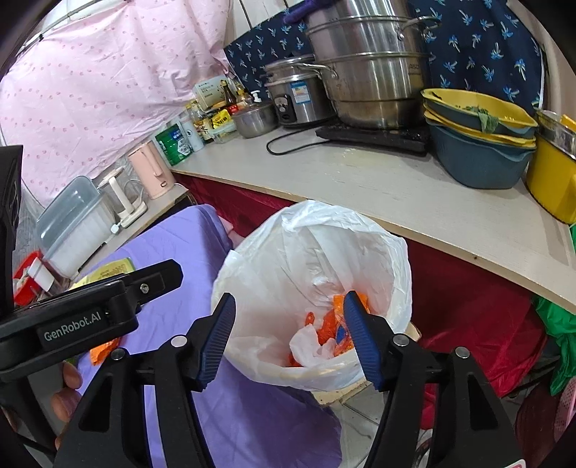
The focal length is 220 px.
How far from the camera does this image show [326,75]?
383 mm

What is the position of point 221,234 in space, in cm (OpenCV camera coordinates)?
(-19.0, -2.1, 60.5)

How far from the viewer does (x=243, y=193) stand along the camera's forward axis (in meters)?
0.69

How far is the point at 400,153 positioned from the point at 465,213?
22.2cm

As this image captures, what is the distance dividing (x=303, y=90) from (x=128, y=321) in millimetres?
726

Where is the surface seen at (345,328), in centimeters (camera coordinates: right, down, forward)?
(10.5, 16.2, 38.7)

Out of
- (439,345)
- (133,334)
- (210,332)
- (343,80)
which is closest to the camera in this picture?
(210,332)

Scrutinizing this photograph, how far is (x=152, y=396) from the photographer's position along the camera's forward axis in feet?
0.70

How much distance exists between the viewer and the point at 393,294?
0.21 m

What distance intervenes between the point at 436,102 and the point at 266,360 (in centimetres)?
43.3

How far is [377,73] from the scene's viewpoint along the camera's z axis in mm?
317

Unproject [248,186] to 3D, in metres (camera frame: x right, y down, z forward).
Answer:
(-0.094, -0.127, 0.493)

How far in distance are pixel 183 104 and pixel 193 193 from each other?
524mm

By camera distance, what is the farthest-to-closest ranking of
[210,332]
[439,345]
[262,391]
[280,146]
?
[280,146], [439,345], [262,391], [210,332]

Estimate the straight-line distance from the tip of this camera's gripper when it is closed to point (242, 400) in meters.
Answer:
0.18

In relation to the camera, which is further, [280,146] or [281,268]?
[280,146]

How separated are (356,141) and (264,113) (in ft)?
1.46

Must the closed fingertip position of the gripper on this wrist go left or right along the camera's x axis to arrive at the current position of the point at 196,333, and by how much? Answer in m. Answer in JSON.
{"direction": "left", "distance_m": 0.039}

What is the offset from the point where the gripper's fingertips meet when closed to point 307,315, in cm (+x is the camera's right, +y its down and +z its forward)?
(3.8, 12.1, 33.2)

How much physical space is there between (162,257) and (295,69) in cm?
66.2

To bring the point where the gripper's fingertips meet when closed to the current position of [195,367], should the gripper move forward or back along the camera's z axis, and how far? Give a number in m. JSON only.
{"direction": "back", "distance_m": 0.064}

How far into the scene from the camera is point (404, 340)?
7.2 cm

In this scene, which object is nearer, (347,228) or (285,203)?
(347,228)

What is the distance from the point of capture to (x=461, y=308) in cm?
34.8

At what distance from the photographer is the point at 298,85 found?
0.57 meters

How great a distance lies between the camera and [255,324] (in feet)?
1.11

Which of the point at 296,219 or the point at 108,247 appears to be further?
the point at 108,247
